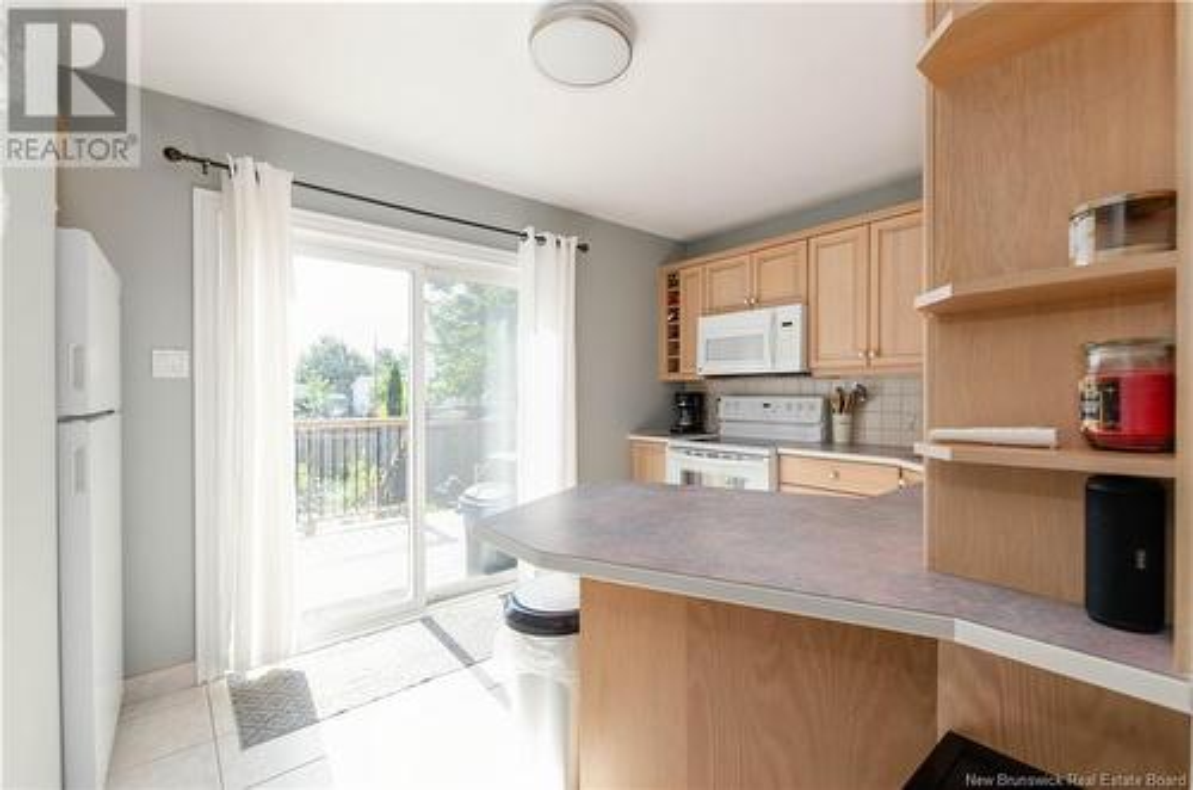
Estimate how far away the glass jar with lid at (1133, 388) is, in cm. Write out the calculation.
Edge pixels: (1126, 339), (1126, 451)
Actual size ≈ 13.9 cm
Size in pixels = 451 - 339 = 112 px
Focal length ≈ 520 px
Depth = focal length × actual size / size in pixels = 520 × 13.9 / 112 = 64.5 cm
